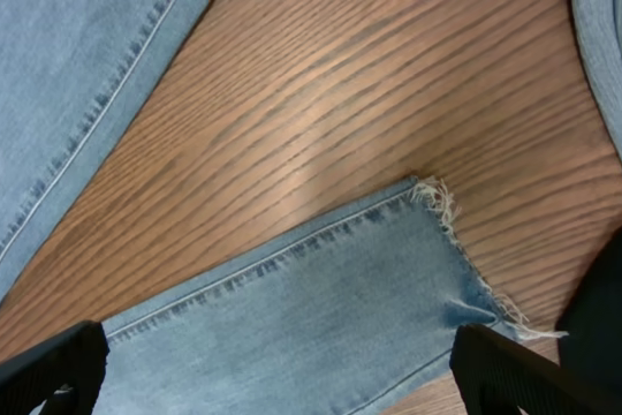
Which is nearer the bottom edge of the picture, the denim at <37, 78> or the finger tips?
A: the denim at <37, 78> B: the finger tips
B

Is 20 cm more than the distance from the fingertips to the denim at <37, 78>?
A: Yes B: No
B

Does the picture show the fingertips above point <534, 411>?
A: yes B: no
A

